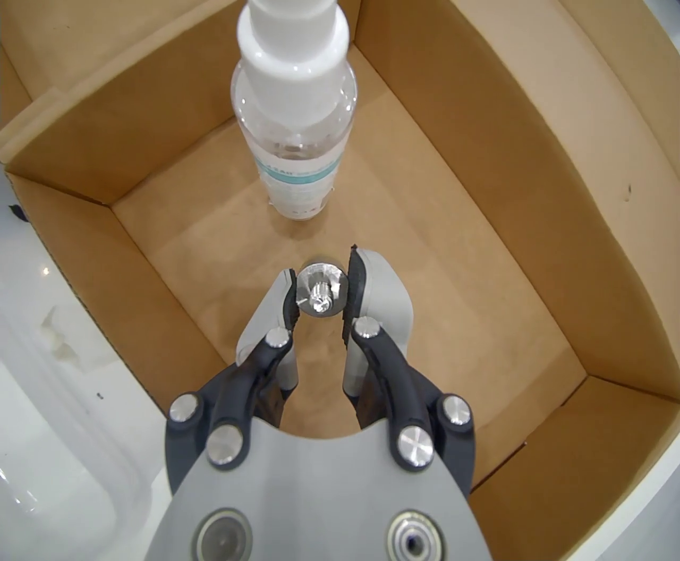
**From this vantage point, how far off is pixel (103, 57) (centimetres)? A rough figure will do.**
10 cm.

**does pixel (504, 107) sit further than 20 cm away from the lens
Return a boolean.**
False

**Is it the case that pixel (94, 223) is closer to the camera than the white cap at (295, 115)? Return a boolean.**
False

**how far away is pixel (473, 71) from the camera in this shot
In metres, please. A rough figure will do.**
0.12 m.

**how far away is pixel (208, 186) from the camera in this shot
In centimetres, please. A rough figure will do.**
16 cm.

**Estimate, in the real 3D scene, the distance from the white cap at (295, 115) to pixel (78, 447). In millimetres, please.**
113 mm.

